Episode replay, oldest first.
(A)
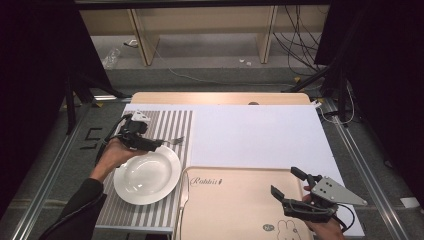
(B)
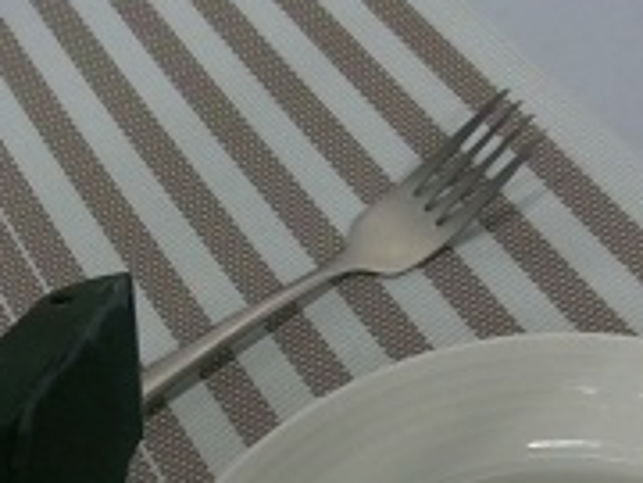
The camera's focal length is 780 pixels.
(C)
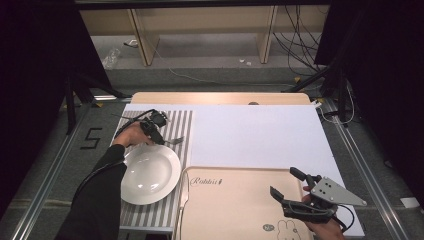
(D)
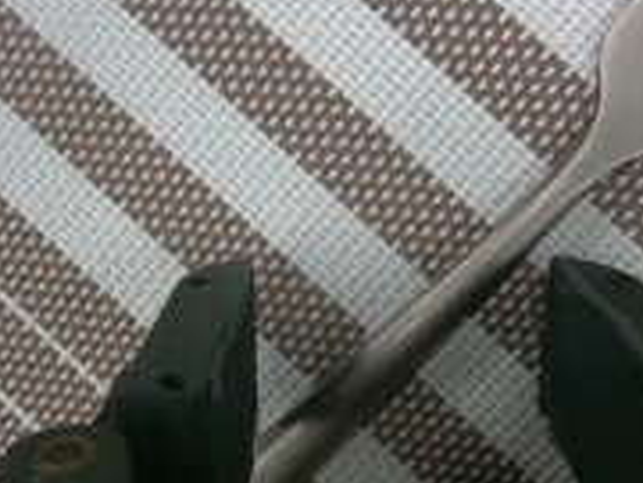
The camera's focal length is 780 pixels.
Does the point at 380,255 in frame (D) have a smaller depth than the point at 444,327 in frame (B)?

Yes.

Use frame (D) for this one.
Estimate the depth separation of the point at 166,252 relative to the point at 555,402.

2.2 centimeters.

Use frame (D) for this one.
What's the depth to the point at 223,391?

7.6 centimeters.

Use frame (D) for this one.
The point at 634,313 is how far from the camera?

7.8 centimeters.

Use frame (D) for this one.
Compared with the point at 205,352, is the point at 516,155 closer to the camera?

No.

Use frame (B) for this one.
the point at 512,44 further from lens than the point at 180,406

Yes.

